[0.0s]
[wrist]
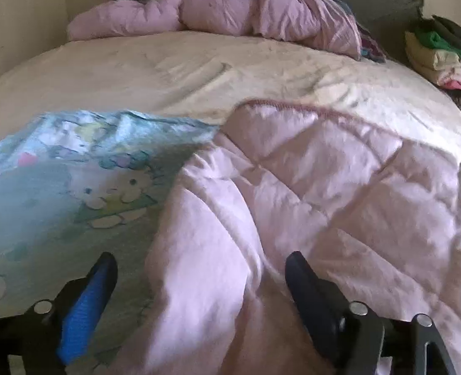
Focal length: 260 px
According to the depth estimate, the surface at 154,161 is 0.26 metres from the camera.
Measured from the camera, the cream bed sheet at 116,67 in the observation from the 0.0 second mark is 0.57 metres away.
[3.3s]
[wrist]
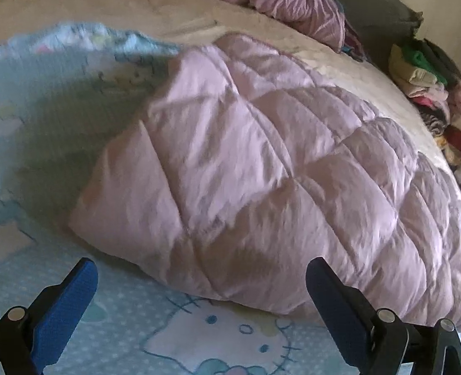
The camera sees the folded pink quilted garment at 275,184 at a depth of 0.15 metres.
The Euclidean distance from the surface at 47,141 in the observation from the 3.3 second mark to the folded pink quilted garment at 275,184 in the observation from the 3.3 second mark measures 0.19 metres.
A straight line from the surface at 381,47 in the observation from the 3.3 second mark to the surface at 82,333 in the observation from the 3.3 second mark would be 2.05 metres long.
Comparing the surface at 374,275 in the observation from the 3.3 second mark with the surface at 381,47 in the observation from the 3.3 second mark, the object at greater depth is the surface at 381,47 in the observation from the 3.3 second mark.
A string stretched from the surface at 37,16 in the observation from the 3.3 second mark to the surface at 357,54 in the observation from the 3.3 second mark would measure 1.39 metres.
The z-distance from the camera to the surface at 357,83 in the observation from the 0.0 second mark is 0.61 metres.
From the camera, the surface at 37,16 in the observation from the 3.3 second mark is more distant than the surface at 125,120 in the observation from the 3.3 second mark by 0.13 metres.
